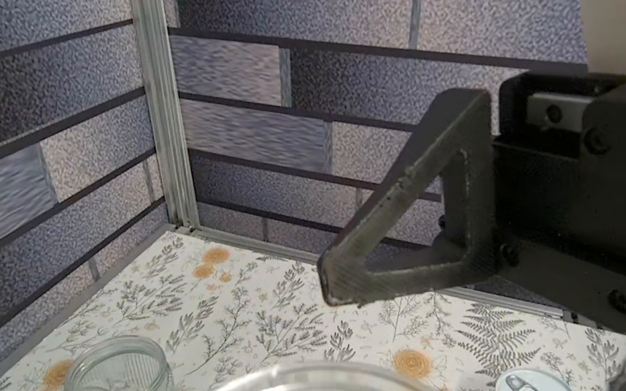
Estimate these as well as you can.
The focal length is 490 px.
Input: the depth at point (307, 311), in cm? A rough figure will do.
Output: 64 centimetres
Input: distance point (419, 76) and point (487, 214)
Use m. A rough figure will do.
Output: 0.52 metres
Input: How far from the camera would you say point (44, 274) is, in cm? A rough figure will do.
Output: 65 centimetres
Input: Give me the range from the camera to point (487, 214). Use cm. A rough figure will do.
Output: 16 centimetres
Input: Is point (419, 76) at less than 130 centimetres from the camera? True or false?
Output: true
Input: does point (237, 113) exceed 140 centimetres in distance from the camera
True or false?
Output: false
